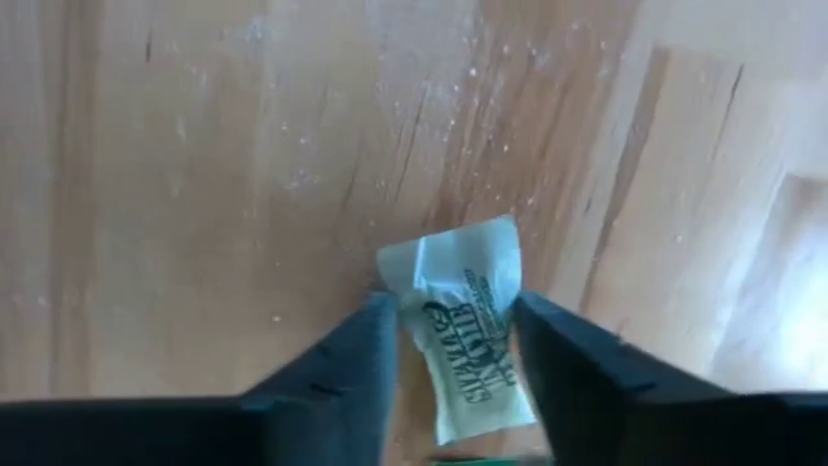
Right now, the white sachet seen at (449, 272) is 2 centimeters from the gripper tips.
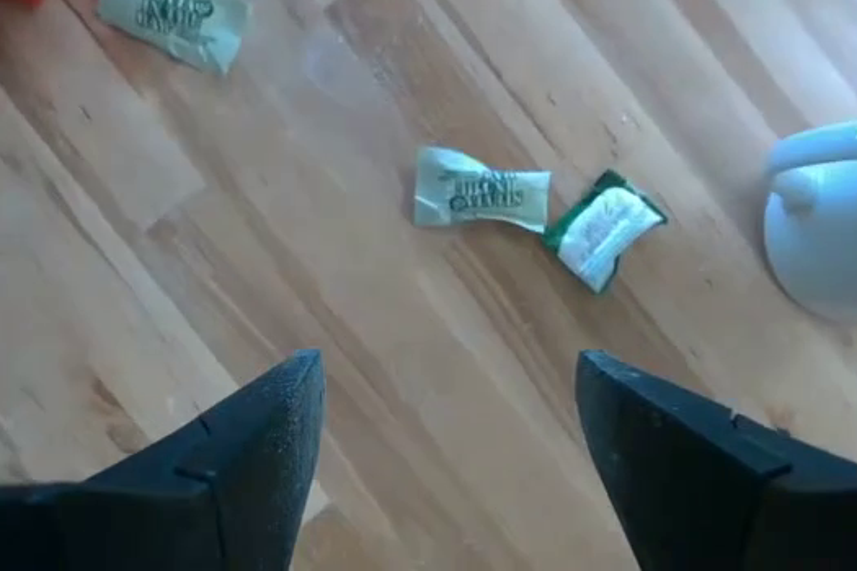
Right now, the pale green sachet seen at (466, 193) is 14 centimeters from the gripper tips.
